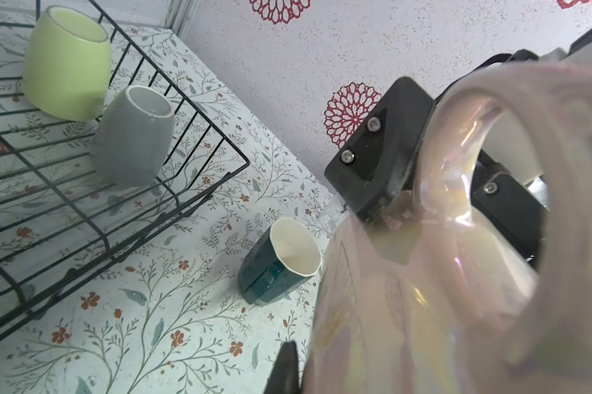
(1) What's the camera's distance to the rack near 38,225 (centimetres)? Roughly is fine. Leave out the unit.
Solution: 29
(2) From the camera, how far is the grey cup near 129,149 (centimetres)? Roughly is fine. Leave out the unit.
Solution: 33
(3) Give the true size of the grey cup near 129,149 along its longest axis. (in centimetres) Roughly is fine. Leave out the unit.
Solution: 12
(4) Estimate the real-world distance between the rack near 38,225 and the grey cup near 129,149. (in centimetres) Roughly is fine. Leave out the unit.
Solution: 12
